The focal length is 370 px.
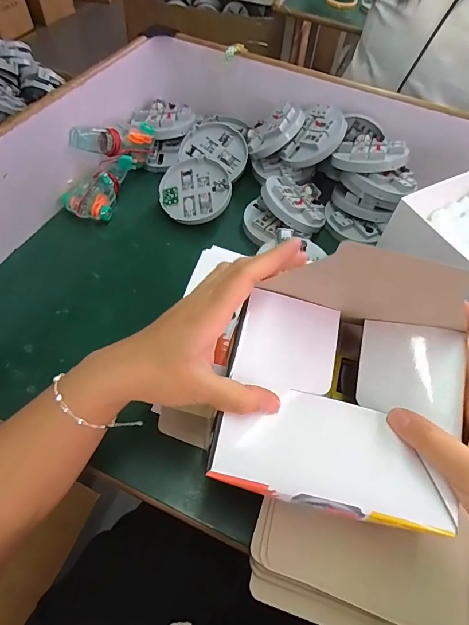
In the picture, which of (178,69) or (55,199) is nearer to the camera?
(55,199)

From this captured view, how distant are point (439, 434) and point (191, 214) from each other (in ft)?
1.38

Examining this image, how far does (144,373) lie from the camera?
0.843 feet

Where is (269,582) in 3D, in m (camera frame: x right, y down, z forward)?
(0.029, 0.228, 0.315)

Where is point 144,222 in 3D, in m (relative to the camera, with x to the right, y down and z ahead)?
(-0.131, -0.132, 0.548)

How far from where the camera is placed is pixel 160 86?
62.9cm

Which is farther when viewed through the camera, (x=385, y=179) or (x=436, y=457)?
(x=385, y=179)

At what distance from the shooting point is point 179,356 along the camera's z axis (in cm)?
25.5

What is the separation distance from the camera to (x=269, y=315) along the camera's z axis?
0.29 m

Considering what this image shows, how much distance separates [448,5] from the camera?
0.65 m

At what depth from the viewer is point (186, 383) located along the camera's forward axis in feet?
0.84

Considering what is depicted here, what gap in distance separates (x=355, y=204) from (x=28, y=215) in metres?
0.45

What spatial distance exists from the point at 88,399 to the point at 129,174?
1.471 feet

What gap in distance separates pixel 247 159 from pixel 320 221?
16.7 centimetres

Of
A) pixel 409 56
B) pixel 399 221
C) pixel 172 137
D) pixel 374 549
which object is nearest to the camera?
pixel 374 549

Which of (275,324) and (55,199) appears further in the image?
(55,199)

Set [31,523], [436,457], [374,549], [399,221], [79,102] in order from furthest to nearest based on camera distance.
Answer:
[79,102] → [399,221] → [374,549] → [31,523] → [436,457]

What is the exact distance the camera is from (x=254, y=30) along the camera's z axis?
142.7cm

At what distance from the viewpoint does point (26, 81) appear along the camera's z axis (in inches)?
34.80

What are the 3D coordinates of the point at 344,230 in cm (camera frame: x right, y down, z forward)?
(16.3, -12.2, 55.4)

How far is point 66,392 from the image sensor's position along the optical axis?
26.3cm

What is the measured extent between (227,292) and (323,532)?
22.7 cm

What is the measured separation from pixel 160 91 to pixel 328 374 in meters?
0.58
